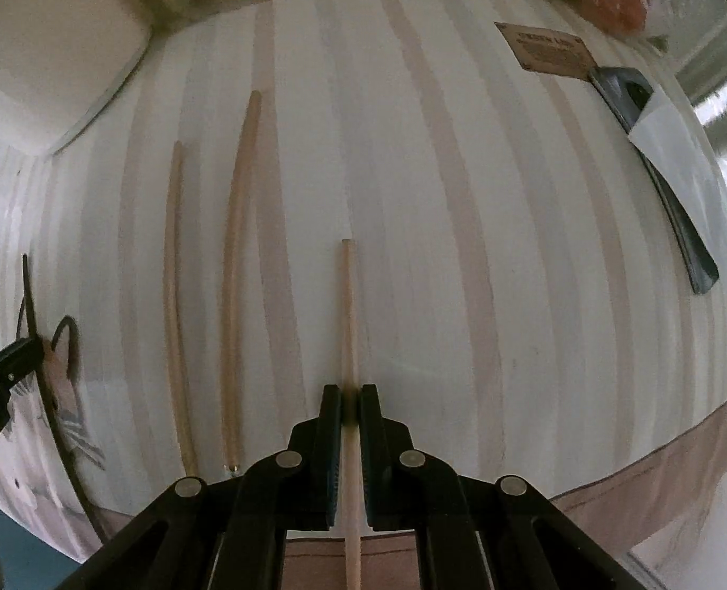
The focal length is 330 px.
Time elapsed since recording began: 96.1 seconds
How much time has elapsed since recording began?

96.1 seconds

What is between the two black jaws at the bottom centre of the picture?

A thin wooden stick

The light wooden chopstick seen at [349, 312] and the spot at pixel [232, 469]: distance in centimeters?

I get 10.2 cm.

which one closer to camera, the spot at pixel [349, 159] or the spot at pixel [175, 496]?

That would be the spot at pixel [175, 496].

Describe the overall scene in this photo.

A black two-jawed gripper reaches over a striped, light-coloured cloth and is lined up with a thin wooden stick. Two more wooden sticks lie to its left, and a dark, flat object partly covered by something white is at the upper right. Part of a large, rounded cream object shows in the top left corner.

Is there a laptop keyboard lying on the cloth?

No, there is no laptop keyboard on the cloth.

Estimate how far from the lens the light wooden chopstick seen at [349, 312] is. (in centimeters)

Its depth is about 14.9 cm.

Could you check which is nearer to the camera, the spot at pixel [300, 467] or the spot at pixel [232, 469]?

The spot at pixel [300, 467] is nearer.

